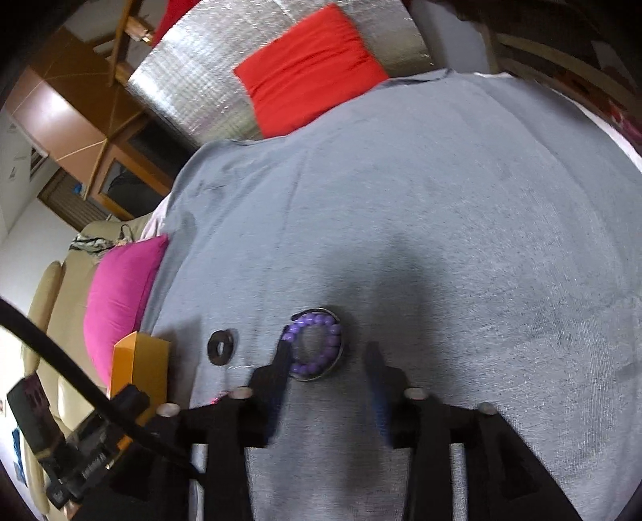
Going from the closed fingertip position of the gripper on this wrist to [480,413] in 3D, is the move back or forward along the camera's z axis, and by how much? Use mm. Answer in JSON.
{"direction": "back", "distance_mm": 67}

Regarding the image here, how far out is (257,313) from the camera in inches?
9.93

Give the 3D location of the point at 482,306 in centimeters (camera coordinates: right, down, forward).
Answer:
(10.7, 1.7, 14.2)

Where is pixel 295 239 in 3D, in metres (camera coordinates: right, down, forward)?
(-0.033, -0.049, 0.274)

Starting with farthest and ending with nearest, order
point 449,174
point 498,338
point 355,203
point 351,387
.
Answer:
point 355,203
point 449,174
point 351,387
point 498,338

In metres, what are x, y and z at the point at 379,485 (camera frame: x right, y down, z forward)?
(0.036, 0.135, 0.119)

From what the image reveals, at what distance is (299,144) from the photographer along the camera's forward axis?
1.386 feet

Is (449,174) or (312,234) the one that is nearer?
(449,174)

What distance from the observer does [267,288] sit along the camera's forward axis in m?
0.259

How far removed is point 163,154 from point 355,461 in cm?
114.4

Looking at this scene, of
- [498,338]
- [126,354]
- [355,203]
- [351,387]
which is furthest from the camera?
[126,354]

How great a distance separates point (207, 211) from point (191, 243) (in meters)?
0.079

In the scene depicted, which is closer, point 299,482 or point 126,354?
point 299,482

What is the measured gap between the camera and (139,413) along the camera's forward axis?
154 millimetres

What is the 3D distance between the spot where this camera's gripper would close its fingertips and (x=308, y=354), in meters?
0.072

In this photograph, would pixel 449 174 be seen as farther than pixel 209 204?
No

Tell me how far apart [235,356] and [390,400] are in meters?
0.208

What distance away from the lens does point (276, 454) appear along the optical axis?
0.544 ft

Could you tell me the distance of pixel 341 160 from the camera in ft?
1.013

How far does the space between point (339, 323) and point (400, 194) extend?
0.455ft

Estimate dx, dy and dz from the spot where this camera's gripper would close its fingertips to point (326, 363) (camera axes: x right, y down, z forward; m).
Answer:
(-0.001, 0.025, 0.052)

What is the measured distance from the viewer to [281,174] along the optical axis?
0.389 meters

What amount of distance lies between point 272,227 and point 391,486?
0.309 metres

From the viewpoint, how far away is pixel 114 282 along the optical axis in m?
0.422

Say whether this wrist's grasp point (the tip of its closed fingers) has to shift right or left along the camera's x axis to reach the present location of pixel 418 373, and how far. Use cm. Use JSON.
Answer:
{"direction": "right", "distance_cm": 6.1}

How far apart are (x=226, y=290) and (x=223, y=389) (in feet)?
0.432

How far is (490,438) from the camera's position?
0.050m
